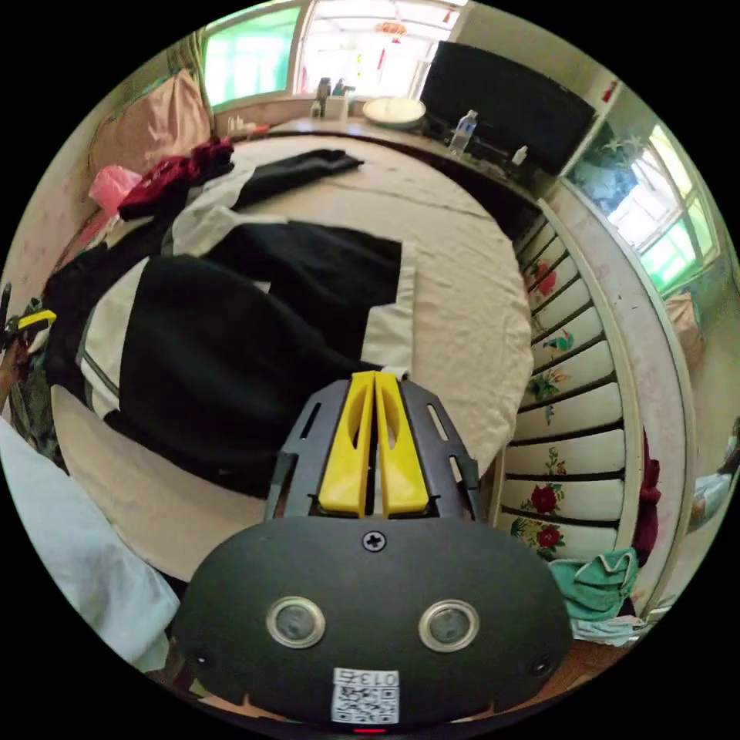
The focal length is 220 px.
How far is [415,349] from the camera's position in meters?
0.265

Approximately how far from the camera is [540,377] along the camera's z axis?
2.020 ft

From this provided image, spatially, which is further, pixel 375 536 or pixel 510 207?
pixel 510 207

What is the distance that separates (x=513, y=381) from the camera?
0.279 m

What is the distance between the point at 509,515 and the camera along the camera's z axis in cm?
56.1

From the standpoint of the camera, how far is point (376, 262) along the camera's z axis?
0.286 m

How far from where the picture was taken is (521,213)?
664 mm

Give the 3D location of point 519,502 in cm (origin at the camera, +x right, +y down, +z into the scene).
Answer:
(49.5, 42.2, 54.3)

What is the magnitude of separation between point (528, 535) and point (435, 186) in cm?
106.9

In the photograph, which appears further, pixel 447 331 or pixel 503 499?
pixel 503 499

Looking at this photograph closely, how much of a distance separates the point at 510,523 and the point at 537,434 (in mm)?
319

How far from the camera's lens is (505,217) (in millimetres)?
714

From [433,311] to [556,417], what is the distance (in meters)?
0.577

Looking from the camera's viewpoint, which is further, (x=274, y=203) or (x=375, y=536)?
(x=274, y=203)

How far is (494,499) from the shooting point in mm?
646

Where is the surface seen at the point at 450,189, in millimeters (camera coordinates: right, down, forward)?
(231, -547, 465)

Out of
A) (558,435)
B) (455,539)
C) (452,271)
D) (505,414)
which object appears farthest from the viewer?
(558,435)

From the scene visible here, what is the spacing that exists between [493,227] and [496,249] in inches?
4.62

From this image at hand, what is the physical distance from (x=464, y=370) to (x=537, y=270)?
82.5 cm

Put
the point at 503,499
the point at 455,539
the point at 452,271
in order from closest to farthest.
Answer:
the point at 455,539, the point at 452,271, the point at 503,499

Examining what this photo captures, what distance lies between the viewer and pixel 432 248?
33.9cm

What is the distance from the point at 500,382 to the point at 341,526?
0.978ft

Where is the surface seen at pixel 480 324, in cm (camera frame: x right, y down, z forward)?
(16.7, -7.9, 30.0)
